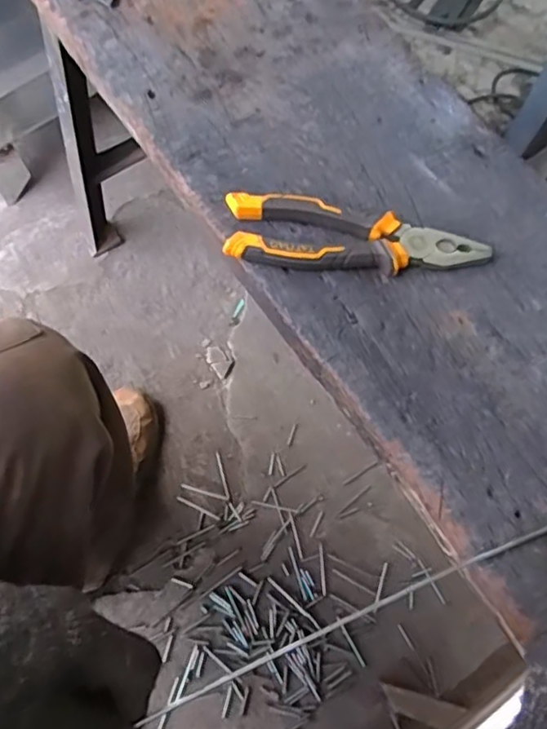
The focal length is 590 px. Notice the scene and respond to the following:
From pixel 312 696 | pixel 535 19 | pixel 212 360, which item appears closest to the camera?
pixel 312 696

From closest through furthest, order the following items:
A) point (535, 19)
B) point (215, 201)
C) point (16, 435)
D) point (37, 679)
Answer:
point (37, 679) < point (16, 435) < point (215, 201) < point (535, 19)

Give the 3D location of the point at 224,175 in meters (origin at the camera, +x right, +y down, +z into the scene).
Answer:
(-0.039, -0.152, 0.470)

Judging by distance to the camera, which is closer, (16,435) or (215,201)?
(16,435)

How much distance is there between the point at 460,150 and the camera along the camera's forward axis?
0.48 metres

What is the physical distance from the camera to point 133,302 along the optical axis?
0.88 m

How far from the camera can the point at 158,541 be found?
759mm

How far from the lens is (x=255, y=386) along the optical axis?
839 millimetres

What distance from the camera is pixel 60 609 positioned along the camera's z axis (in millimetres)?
305

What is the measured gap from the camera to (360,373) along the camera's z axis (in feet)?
1.35

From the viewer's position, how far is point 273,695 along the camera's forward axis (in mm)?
705

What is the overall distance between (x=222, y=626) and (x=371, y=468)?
27.9 cm

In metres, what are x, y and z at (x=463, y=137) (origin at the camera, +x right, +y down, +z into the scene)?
(0.157, -0.189, 0.486)

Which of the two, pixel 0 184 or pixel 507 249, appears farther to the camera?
pixel 0 184

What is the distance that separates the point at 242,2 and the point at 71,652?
540mm

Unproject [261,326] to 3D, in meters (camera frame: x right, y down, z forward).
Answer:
(-0.017, -0.056, 0.861)

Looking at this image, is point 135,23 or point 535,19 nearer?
point 135,23

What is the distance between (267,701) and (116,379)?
46.0cm

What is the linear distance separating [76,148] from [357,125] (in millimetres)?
410

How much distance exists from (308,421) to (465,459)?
0.43 meters

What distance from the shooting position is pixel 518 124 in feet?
3.31

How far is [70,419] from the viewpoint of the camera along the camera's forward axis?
1.114 ft

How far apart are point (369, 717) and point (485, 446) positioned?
47.2 cm
